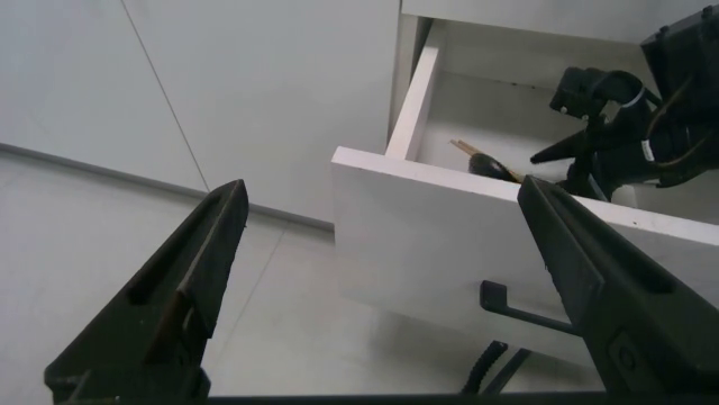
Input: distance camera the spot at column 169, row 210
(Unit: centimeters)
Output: It's roughly 95.6 centimeters from the lens.
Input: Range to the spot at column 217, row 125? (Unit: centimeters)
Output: 66.2 centimeters or so.
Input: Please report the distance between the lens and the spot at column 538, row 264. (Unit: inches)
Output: It's 11.3 inches away.
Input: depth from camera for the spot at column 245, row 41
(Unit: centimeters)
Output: Roughly 51.5 centimeters.
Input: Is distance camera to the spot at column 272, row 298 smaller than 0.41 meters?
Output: No.
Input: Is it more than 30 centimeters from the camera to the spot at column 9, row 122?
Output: Yes.
